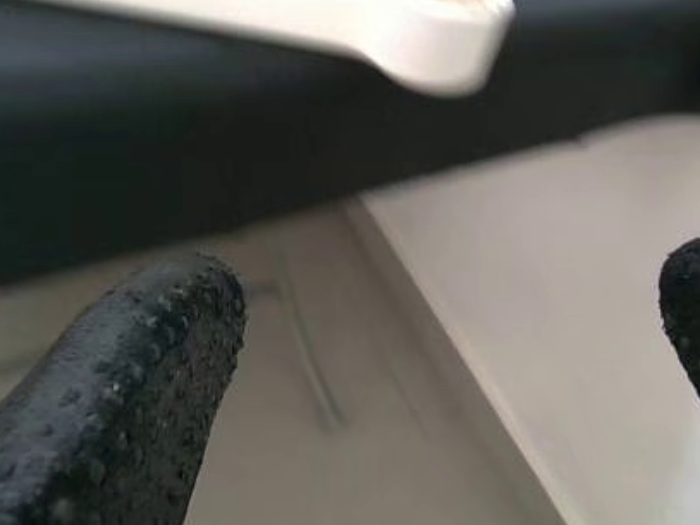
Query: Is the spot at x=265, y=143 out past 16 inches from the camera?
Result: no
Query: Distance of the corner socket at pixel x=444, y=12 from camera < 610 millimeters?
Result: yes
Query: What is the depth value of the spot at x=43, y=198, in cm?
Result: 26.7
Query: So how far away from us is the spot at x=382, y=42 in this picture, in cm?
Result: 26.9
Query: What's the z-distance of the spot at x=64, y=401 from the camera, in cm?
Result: 6.5
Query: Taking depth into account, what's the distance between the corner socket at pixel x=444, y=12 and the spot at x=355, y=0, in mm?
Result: 36
